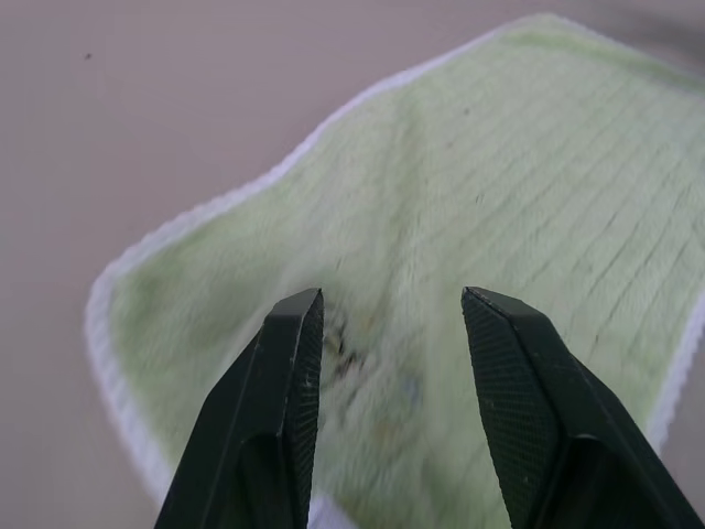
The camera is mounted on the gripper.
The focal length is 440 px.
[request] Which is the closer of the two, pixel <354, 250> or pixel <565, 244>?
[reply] Pixel <354, 250>
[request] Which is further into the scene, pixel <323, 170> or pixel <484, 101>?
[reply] Pixel <484, 101>
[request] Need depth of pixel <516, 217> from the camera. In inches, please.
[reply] Roughly 7.2 in
